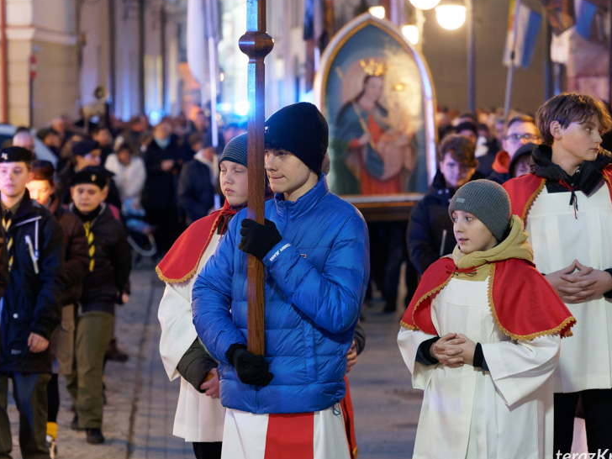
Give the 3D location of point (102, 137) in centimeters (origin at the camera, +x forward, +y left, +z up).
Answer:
(1630, 321, 145)

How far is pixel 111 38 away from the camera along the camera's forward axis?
31.6 metres

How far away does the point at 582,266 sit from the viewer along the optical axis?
4.64 meters

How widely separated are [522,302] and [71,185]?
4.53 metres

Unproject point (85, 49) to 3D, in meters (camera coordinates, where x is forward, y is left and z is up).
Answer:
(35.67, 7.63, 6.23)

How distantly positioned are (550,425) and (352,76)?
8194 mm

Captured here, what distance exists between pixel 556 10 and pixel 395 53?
149 inches

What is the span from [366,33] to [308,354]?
29.4 ft

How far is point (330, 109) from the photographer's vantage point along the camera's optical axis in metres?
12.0

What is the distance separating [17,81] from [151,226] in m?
12.0

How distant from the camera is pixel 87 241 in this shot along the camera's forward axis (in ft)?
23.5

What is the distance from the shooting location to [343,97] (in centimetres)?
1204

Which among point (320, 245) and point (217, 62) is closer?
point (320, 245)

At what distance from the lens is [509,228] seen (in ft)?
14.0

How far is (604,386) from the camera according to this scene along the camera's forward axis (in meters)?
4.64

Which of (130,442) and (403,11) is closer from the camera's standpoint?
(130,442)

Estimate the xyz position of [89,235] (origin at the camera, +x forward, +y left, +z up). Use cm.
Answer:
(763, 160, -5)

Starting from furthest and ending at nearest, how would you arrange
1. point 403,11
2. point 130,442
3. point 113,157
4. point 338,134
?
1. point 403,11
2. point 113,157
3. point 338,134
4. point 130,442

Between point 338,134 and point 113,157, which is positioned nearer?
point 338,134

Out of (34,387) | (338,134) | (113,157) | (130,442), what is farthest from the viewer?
(113,157)

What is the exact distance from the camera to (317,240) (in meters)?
3.63

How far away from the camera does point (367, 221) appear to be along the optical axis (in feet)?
38.7

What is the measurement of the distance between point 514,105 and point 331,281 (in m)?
32.1
